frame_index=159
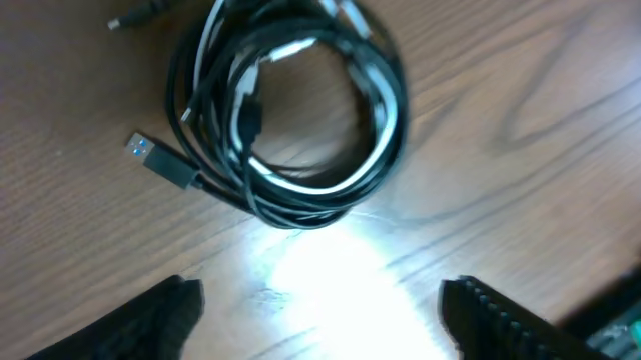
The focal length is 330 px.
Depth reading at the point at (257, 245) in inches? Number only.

8.1

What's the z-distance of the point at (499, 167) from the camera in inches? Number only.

9.0

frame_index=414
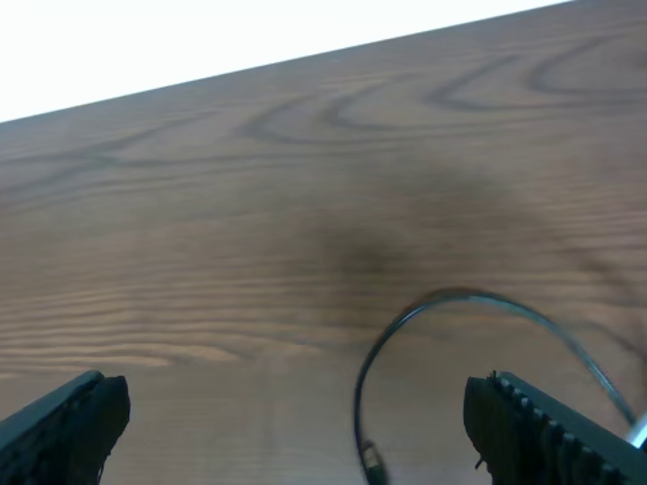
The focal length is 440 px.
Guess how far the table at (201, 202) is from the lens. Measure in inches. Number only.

17.9

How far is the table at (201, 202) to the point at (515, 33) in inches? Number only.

15.1

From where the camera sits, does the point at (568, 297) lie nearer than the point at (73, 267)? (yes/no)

yes

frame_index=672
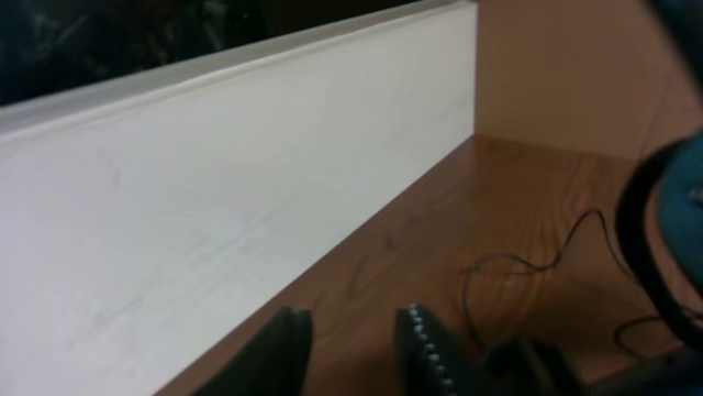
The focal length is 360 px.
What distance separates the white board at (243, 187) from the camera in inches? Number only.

20.1

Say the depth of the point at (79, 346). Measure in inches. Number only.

15.7

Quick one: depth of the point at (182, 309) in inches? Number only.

19.2

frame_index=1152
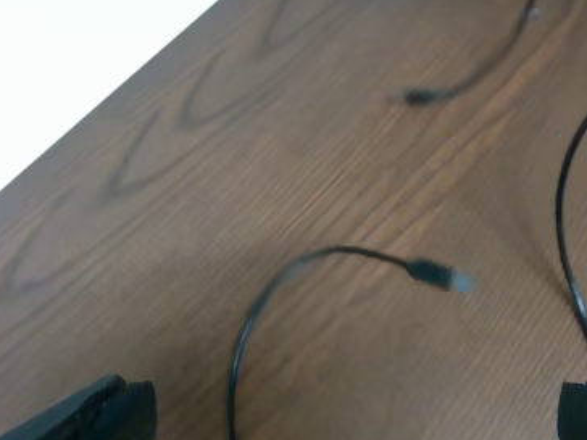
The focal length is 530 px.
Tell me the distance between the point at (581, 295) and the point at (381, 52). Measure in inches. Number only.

11.0

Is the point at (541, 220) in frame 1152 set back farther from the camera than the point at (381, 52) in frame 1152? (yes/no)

no

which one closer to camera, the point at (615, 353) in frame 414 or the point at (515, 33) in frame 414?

point at (615, 353) in frame 414

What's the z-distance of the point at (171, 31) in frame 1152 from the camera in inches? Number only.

22.3

